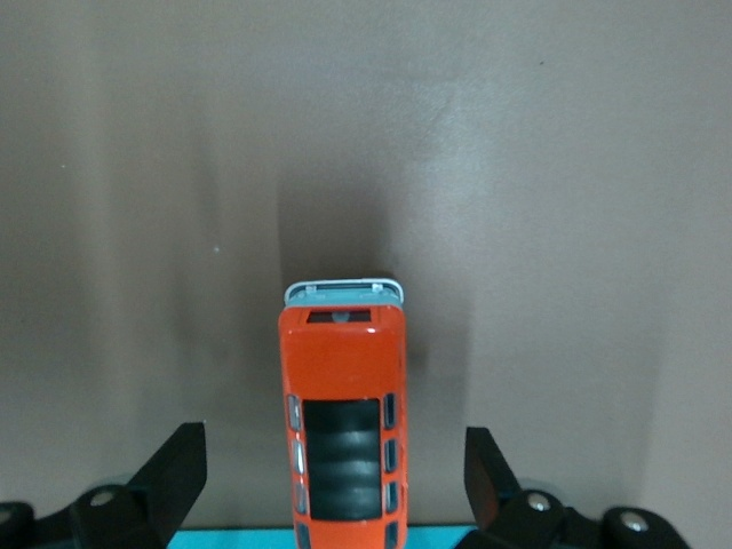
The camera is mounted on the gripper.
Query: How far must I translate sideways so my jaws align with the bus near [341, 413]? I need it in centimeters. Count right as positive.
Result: 0.1
